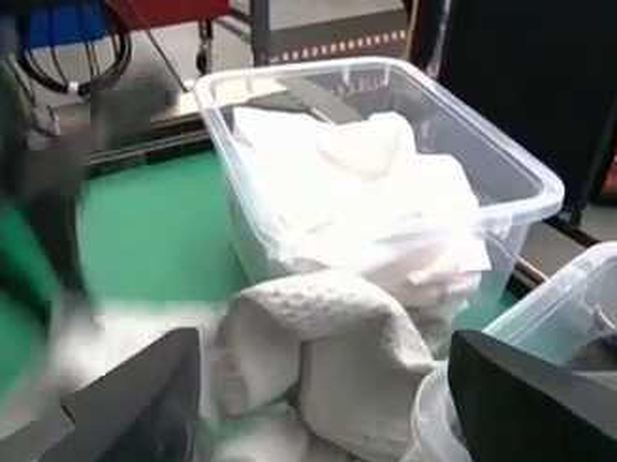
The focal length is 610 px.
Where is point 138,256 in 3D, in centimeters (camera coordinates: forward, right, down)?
(57.6, -16.4, 2.5)

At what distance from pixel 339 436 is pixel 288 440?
35 millimetres

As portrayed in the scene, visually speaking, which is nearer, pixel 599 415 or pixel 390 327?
pixel 599 415

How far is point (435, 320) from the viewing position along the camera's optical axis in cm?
40.5

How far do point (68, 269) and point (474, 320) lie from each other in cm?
30.4

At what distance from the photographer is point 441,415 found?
231mm

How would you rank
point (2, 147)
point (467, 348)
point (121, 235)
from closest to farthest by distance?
point (467, 348) < point (2, 147) < point (121, 235)

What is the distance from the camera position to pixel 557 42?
6.320 feet

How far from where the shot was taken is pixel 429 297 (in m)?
0.38

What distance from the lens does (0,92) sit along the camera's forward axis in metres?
0.22

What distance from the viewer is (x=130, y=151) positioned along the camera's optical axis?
71.5 centimetres

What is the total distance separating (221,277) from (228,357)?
23.7 cm

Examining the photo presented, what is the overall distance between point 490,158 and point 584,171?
1901mm

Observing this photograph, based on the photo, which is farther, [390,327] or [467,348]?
[390,327]

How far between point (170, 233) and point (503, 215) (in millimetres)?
360

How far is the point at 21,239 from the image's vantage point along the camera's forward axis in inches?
9.42

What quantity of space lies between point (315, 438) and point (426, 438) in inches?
5.76

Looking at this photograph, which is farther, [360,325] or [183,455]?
[360,325]

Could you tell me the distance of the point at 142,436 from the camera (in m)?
0.07

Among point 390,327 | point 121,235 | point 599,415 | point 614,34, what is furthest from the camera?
point 614,34

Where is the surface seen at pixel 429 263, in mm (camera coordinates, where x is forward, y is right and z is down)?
(371, 72, 20)

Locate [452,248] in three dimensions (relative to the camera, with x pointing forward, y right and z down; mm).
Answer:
(363, 84, 11)

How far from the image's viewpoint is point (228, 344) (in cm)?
31.2
